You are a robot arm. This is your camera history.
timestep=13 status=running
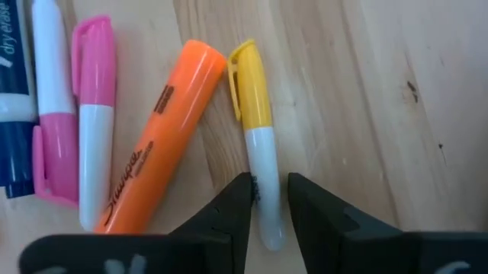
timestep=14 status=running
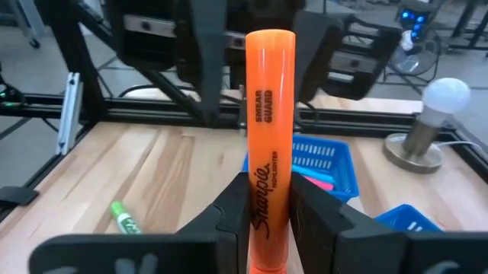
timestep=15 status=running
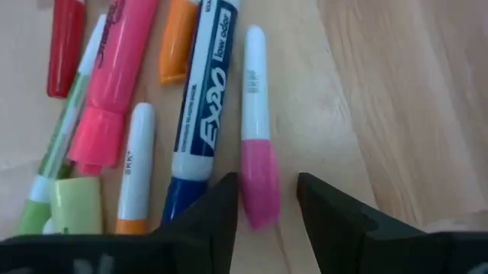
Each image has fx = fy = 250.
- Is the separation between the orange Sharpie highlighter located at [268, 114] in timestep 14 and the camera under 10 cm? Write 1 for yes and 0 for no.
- 1
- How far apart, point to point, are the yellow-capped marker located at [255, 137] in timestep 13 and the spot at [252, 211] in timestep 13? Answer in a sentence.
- It's about 2.8 cm.
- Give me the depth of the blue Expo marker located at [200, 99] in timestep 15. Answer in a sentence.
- The camera is 9.8 cm from the blue Expo marker located at [200, 99] in timestep 15.
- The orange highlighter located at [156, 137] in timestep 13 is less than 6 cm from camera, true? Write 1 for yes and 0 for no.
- 0
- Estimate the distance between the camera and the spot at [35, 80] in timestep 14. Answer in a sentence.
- I'd estimate 228.6 cm.
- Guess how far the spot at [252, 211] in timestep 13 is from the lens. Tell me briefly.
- Estimated at 9.3 cm.
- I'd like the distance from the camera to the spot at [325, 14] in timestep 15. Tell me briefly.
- About 11.4 cm.
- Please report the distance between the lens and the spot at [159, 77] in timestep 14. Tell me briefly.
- Somewhere near 45.4 cm.
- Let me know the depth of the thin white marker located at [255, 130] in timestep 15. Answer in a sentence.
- Its depth is about 10.1 cm.
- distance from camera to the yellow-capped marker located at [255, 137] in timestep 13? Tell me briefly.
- Roughly 8.7 cm from the viewpoint.
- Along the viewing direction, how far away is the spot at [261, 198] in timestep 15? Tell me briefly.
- About 9.8 cm.
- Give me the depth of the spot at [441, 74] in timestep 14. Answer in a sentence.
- I'd estimate 298.9 cm.
